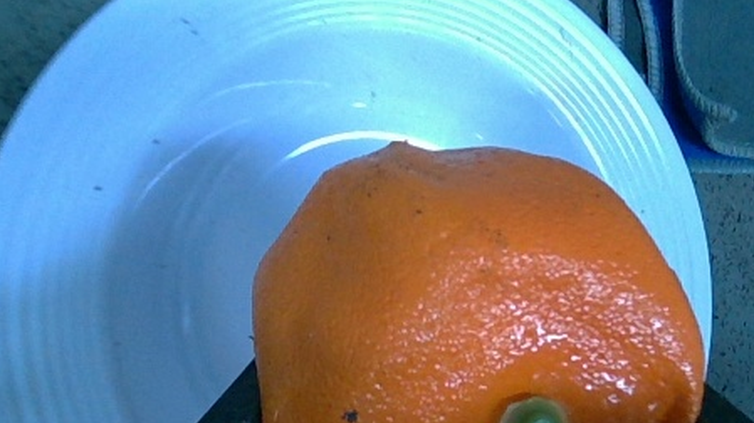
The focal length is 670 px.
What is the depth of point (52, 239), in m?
0.160
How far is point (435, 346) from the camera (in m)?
0.076
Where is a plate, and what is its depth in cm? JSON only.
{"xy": [286, 49], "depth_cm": 19.0}
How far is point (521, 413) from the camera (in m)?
0.077
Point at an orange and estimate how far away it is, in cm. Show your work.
Position in the image: (479, 343)
Opposite edges: (262, 392), (701, 392)
Size in pixels = 701 - 262 = 439 px
True size ≈ 5.3 cm
Depth = focal length * true size / size in pixels = 670 * 5.3 / 439 = 8.1 cm
